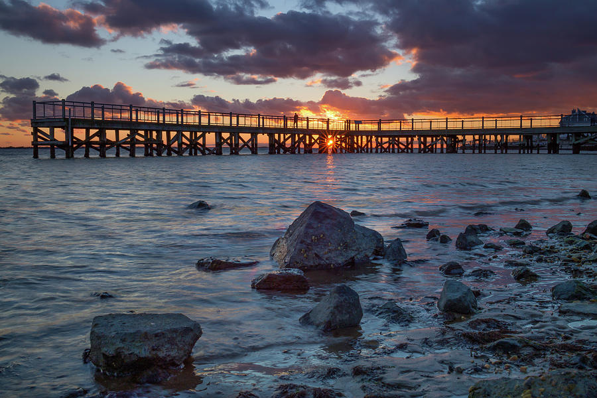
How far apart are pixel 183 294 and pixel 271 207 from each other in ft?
22.4

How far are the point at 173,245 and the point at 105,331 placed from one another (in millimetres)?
3982

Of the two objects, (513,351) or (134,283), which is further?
(134,283)

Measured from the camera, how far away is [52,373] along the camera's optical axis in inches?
108

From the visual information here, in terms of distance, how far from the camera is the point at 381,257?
5.89 m

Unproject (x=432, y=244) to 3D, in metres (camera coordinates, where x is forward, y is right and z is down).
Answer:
(6.75, 2.02, 0.68)

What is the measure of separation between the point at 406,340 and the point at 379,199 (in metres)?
10.1

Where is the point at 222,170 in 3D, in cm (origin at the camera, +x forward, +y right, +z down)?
(2564, -434, -165)

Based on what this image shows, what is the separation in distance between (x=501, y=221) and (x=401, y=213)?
7.16 feet

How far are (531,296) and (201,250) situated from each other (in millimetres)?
4208

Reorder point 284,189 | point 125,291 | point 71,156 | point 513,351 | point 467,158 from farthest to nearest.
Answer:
1. point 467,158
2. point 71,156
3. point 284,189
4. point 125,291
5. point 513,351

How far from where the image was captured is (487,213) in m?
9.98

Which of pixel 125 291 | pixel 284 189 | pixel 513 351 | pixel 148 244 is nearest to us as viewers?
pixel 513 351

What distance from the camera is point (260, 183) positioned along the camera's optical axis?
18.0 meters

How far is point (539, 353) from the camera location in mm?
2811

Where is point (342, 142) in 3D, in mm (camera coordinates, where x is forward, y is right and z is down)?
(68562, 6734, -8557)

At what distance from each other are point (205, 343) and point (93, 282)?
2.14 meters

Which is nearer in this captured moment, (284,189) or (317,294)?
(317,294)

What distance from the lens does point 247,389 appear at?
254 cm

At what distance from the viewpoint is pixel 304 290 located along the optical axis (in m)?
4.53

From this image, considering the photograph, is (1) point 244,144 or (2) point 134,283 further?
(1) point 244,144

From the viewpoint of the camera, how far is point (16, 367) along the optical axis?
2.81 meters

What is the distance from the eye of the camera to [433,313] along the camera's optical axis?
376 centimetres
